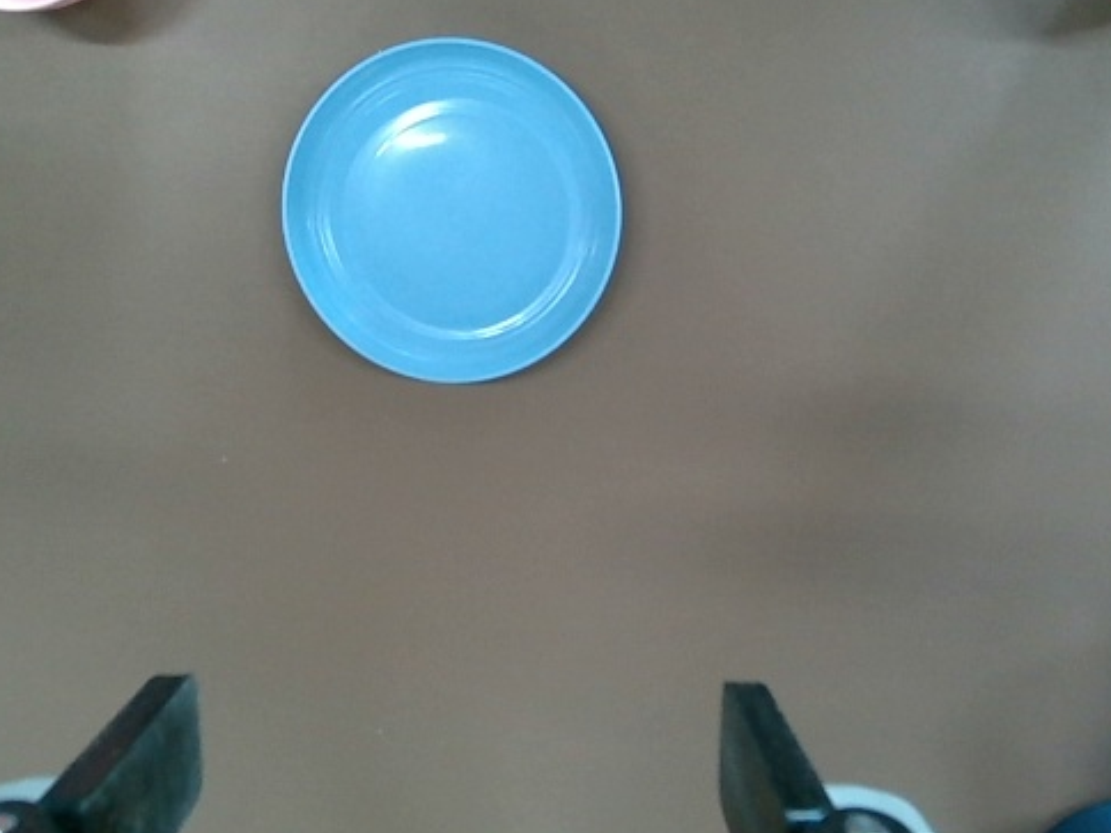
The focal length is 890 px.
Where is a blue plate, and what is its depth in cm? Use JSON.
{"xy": [453, 209], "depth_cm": 53.4}
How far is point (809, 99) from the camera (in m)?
0.518
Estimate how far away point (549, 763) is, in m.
0.611
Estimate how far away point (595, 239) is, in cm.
52.8
